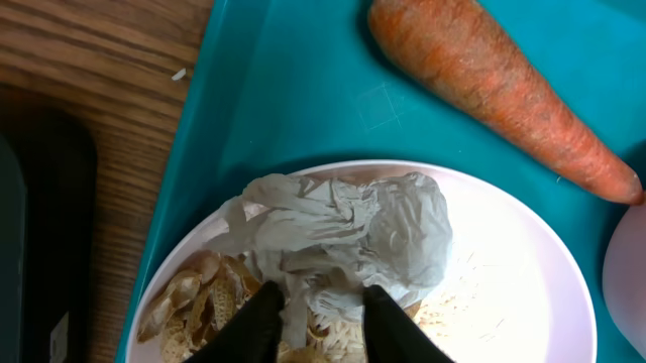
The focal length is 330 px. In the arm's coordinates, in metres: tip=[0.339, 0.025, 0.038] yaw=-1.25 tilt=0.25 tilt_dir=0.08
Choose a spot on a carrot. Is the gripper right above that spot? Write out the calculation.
Carrot: at (440, 36)
Spot straight below the gripper: (320, 298)
Offset right in the image ~ 0.036 m
Offset up in the image ~ 0.076 m
Image right, in the arm's axes = (cos(yaw), sin(yaw)) = (cos(-1.25), sin(-1.25)) = (0.315, -0.949)
Image up, in the arm's axes = (-sin(yaw), cos(yaw)) = (0.949, 0.315)
Move = offset right * image right + offset up * image up = 0.036 * (0.315, -0.949) + 0.076 * (0.949, 0.315) = (0.083, -0.010) m
Goal = tip + move = (0.339, 0.025) + (0.083, -0.010) = (0.422, 0.015) m
Distance to move = sqrt(0.083**2 + (-0.010)**2) = 0.084 m
Lined up (within 0.02 m)? 0.084 >= 0.02, so no
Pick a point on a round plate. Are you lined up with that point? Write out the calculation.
Round plate: at (541, 296)
Spot straight below the gripper: (320, 298)
Offset right in the image ~ 0.096 m
Offset up in the image ~ -0.022 m
Image right, in the arm's axes = (cos(yaw), sin(yaw)) = (cos(-1.25), sin(-1.25)) = (0.315, -0.949)
Image up, in the arm's axes = (-sin(yaw), cos(yaw)) = (0.949, 0.315)
Move = offset right * image right + offset up * image up = 0.096 * (0.315, -0.949) + (-0.022) * (0.949, 0.315) = (0.009, -0.098) m
Goal = tip + move = (0.339, 0.025) + (0.009, -0.098) = (0.348, -0.073) m
Distance to move = sqrt(0.009**2 + (-0.098)**2) = 0.098 m
Lined up (within 0.02 m)? 0.098 >= 0.02, so no
